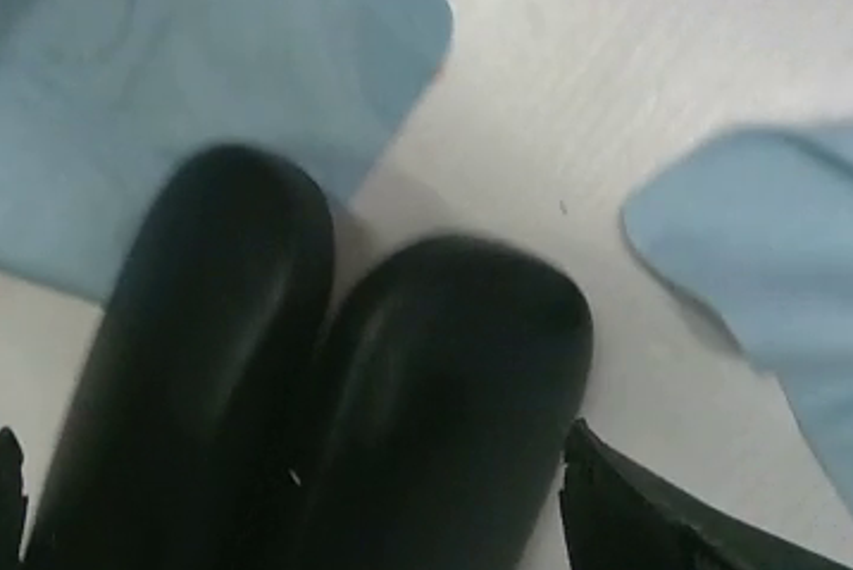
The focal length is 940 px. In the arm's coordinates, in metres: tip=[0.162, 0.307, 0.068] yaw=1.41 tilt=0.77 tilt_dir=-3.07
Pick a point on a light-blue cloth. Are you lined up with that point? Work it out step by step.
Light-blue cloth: pixel (165, 1)
Spot straight below the gripper: (314, 438)
Offset right in the picture ≈ -0.038 m
Offset up in the picture ≈ 0.083 m
Picture right, in the arm's axes = (cos(yaw), sin(yaw)) = (cos(1.41), sin(1.41)) = (0.160, 0.987)
Picture up, in the arm's axes = (-sin(yaw), cos(yaw)) = (-0.987, 0.160)
Move = offset right × picture right + offset up × picture up = -0.038 × (0.160, 0.987) + 0.083 × (-0.987, 0.160) = (-0.088, -0.024) m
New position = tip + move = (0.162, 0.307) + (-0.088, -0.024) = (0.074, 0.283) m
Length of the move = √((-0.088)² + (-0.024)²) = 0.091 m
Lined up (within 0.02 m)? 0.091 ≥ 0.02, so no
